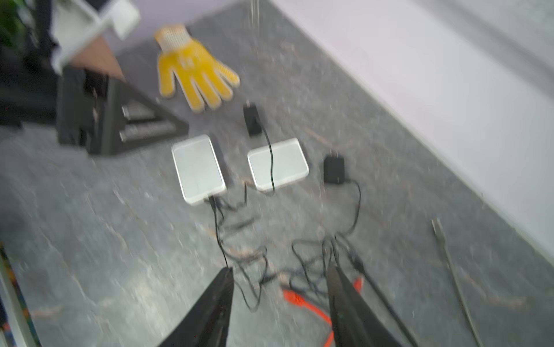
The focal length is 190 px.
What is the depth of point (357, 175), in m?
0.396
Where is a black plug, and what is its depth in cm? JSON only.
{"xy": [333, 162], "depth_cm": 37.3}
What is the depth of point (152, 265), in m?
0.303
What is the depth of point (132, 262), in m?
0.302
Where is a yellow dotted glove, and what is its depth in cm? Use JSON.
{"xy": [185, 60], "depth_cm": 44.5}
